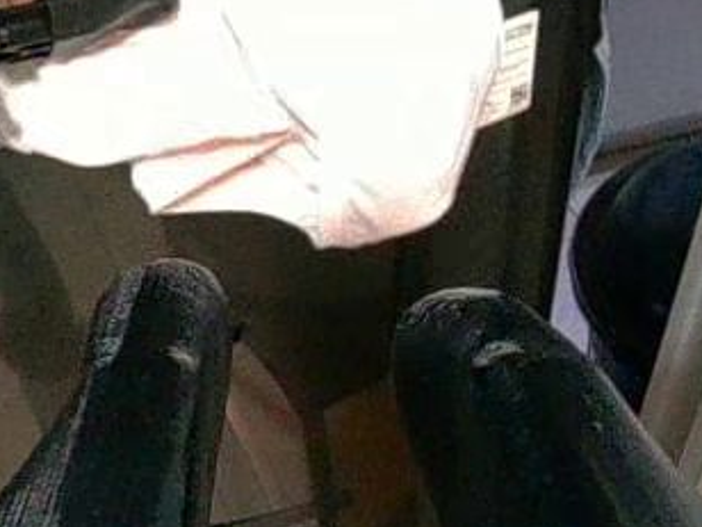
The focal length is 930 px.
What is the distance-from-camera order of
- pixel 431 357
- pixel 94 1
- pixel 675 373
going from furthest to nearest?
pixel 675 373 > pixel 94 1 > pixel 431 357

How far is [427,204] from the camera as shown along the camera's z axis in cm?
34.3

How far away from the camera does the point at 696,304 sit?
427mm

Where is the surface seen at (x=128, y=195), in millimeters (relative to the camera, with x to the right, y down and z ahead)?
(-88, -27, 355)

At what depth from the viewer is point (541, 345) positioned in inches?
3.28

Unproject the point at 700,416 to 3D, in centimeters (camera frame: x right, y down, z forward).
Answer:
(16.0, 7.1, 44.3)

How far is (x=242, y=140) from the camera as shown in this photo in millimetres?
318

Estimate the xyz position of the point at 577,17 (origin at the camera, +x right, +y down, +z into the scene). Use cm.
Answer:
(8.8, -9.7, 37.3)

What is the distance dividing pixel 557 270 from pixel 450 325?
0.406 m

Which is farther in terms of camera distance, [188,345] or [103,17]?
[103,17]

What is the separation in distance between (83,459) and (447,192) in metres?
0.289

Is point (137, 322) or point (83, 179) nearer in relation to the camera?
point (137, 322)

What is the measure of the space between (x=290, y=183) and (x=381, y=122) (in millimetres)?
39

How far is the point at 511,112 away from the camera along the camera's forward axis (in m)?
0.392

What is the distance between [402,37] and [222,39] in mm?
64

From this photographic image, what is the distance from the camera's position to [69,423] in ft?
0.223

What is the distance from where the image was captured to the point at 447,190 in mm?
344

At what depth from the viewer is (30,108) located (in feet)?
0.935

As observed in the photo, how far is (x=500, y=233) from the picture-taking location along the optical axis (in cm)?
44.5

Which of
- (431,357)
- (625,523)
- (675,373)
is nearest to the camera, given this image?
(625,523)

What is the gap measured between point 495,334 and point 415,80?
0.820ft

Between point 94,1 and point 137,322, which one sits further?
point 94,1

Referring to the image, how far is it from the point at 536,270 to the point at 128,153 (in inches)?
9.54
